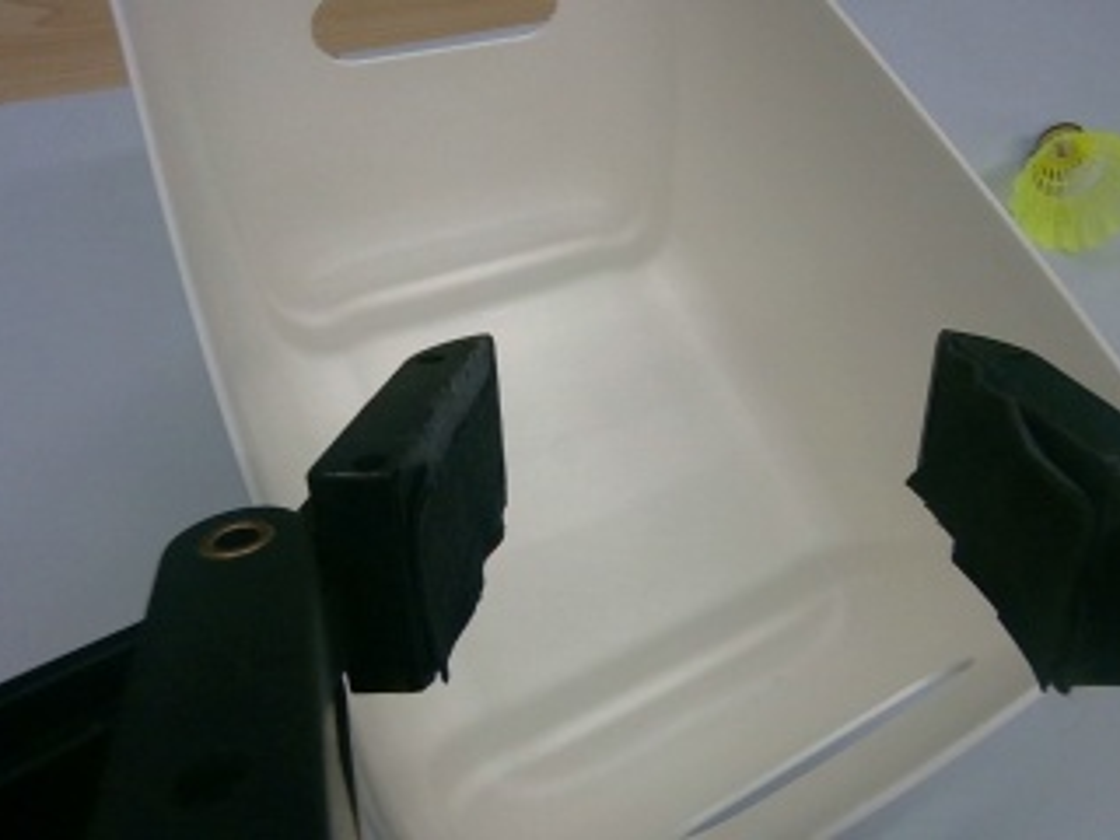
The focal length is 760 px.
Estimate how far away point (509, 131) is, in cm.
30.7
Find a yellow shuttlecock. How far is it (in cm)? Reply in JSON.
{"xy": [1079, 187], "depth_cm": 42.0}
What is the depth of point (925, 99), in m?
0.452
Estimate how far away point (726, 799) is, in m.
0.253
